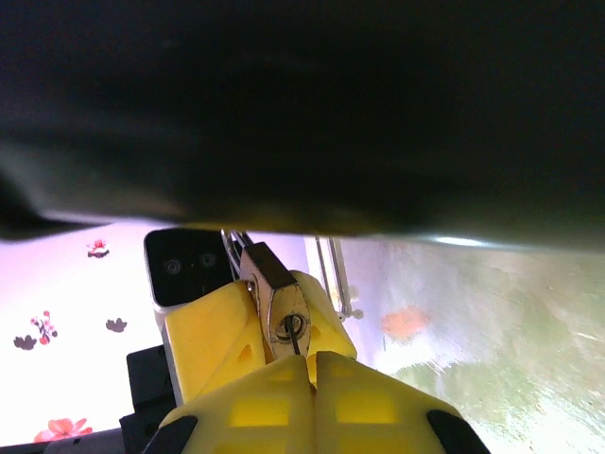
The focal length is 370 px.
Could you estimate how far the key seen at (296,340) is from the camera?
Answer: 10.3 centimeters
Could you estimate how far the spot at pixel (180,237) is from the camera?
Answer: 19.4 centimeters
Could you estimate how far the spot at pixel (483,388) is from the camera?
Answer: 16.2 centimeters
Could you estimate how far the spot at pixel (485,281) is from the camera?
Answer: 14.8 centimeters
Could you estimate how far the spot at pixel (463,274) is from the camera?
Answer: 16.3 centimeters
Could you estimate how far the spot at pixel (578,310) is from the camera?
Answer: 10.5 centimeters
